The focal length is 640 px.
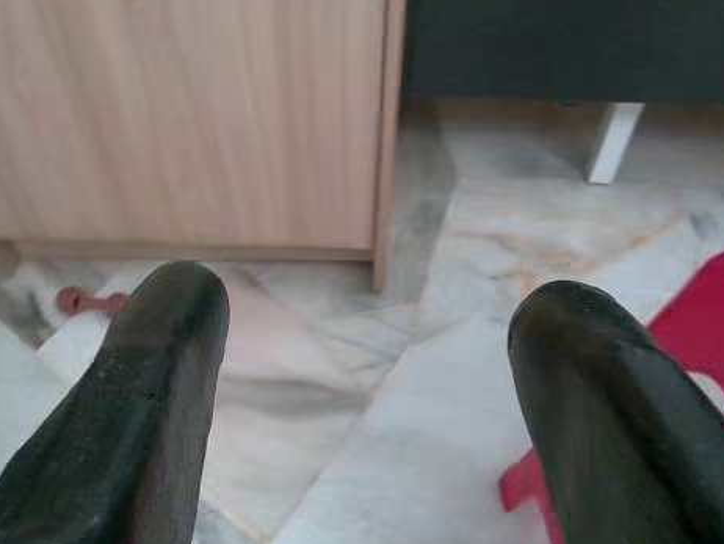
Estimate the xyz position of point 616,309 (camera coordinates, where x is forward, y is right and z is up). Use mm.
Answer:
(94, 37, -5)

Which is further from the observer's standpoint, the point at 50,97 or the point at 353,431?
the point at 353,431

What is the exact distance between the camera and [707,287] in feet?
1.382

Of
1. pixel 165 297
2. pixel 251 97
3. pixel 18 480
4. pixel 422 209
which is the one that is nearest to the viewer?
pixel 18 480

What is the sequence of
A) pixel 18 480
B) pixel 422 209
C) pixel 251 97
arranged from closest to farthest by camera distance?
pixel 18 480
pixel 251 97
pixel 422 209

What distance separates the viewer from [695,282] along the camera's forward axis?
435mm

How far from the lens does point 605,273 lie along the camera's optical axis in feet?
3.261

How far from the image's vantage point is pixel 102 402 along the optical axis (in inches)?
2.50

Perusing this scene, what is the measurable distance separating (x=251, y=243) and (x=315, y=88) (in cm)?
26.5

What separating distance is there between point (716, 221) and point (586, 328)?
44.79 inches

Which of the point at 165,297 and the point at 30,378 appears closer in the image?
the point at 165,297

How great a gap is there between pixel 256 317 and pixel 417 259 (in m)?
0.270

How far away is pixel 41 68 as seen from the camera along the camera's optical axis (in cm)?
68.3

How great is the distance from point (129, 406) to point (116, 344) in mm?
13

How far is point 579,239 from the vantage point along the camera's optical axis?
1.045 metres

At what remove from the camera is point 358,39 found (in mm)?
660

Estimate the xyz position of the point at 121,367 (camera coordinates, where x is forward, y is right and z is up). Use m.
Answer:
(0.068, -0.027, -0.011)

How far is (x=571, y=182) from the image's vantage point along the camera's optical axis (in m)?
1.139

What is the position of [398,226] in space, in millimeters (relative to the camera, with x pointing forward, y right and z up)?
(1052, 59, 75)

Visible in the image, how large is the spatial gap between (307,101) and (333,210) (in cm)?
16.8

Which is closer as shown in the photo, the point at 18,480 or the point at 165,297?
the point at 18,480

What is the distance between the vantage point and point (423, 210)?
3.542 ft

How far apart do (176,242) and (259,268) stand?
0.145 metres
